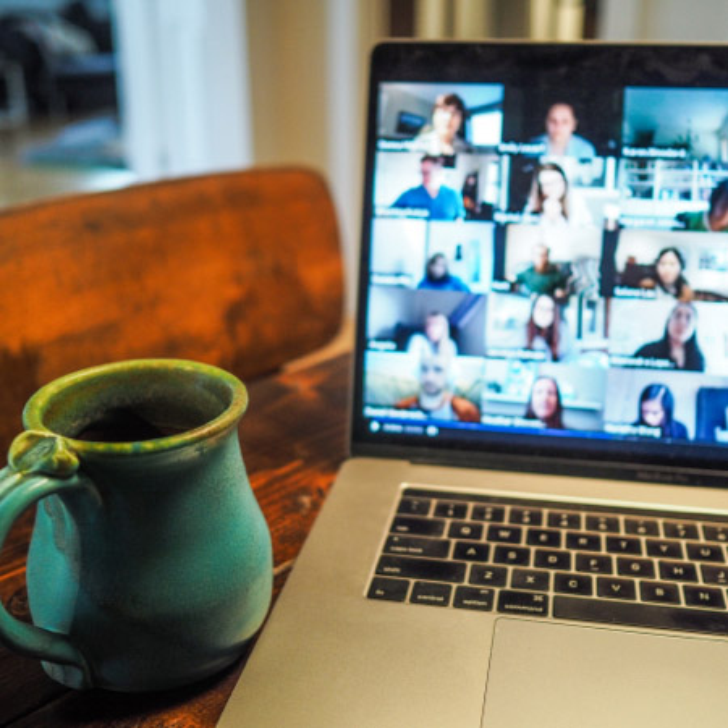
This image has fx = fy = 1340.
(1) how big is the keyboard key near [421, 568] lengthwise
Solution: Roughly 3.9 centimetres
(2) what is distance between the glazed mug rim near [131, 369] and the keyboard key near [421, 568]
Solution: Roughly 15.4 centimetres
